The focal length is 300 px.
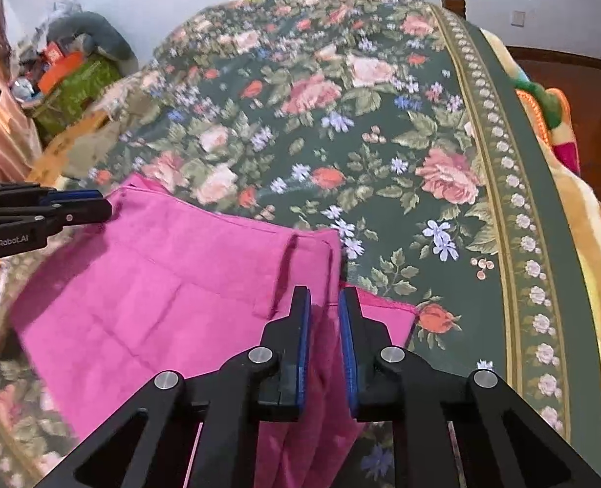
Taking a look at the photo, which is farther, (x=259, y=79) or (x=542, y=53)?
(x=542, y=53)

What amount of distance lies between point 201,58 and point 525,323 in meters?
0.670

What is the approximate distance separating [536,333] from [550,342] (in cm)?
1.1

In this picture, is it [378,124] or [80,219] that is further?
[378,124]

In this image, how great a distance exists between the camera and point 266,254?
0.171 metres

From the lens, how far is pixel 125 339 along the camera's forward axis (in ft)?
0.501

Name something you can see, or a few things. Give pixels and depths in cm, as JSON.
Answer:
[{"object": "dark green floral bedspread", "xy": [379, 154], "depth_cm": 22.1}]

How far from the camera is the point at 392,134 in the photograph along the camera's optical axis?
22.9 centimetres

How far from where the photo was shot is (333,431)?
0.390 feet

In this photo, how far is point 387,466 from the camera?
0.107 metres

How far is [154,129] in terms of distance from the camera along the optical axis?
309mm

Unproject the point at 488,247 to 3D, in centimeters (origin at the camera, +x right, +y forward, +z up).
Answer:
(11.6, 16.1, -0.4)

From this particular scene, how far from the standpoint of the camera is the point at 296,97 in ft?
0.919

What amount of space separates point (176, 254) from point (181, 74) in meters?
0.545

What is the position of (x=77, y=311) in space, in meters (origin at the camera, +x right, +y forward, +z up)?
(-0.154, 0.163, -0.049)

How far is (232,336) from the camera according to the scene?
150mm

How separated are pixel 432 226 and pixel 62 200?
26.2 cm

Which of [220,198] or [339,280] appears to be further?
[220,198]
